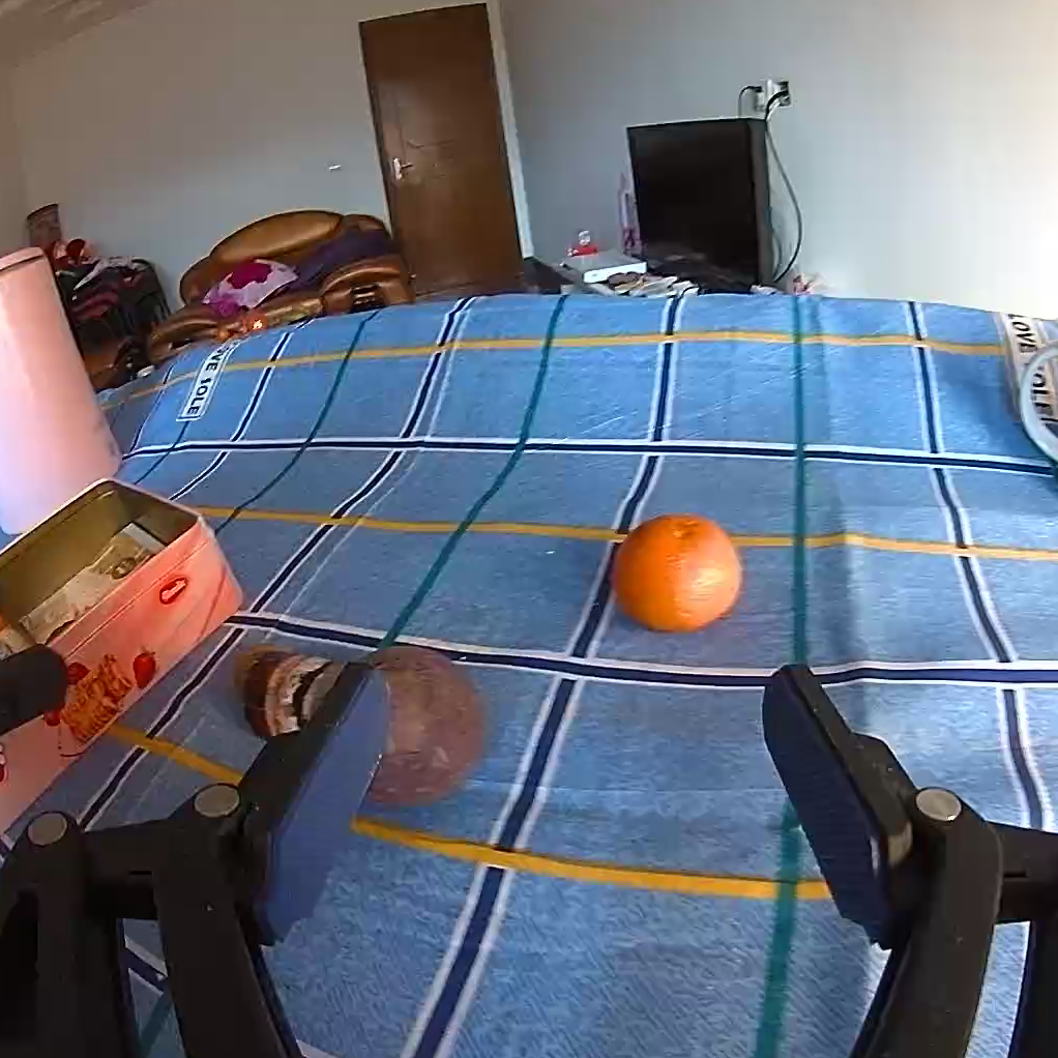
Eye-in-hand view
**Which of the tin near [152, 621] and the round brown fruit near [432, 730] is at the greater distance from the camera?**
Probably the tin.

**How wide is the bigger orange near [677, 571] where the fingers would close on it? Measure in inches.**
Probably around 1.9 inches.

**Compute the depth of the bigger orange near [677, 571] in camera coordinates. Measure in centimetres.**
21.8 centimetres or so.

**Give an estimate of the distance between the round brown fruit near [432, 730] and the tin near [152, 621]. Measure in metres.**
Looks like 0.158 metres.

